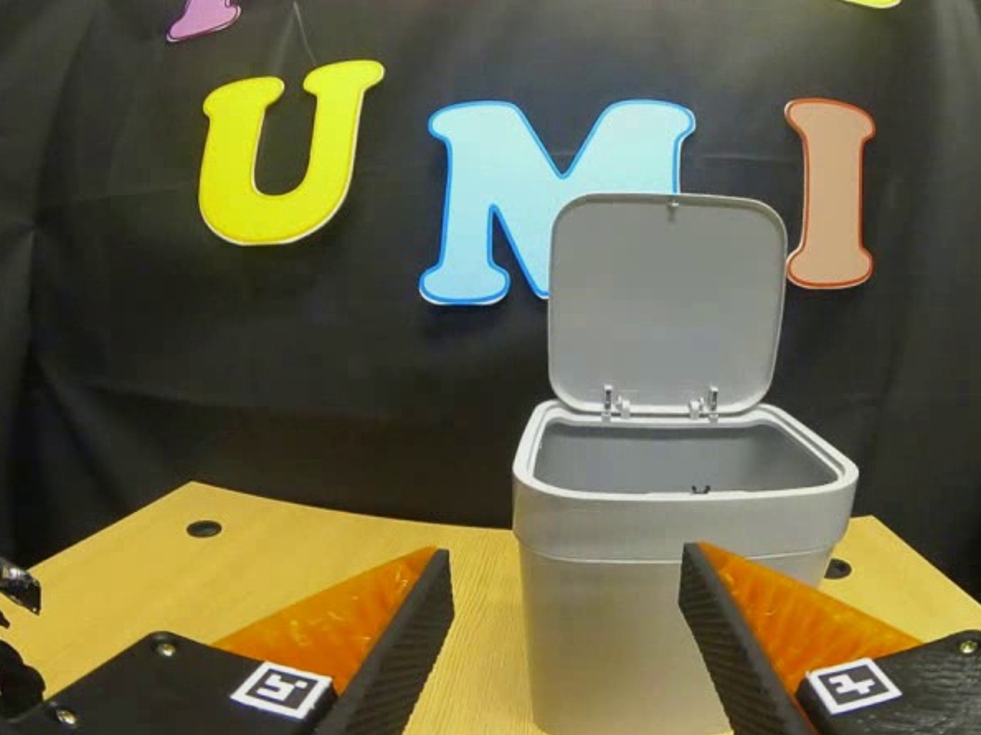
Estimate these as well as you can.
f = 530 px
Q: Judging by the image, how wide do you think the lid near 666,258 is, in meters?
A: 0.196
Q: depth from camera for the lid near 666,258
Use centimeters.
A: 41.5
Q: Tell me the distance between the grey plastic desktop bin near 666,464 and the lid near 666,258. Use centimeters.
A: 20.7
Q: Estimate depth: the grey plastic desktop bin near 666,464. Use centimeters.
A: 45.3
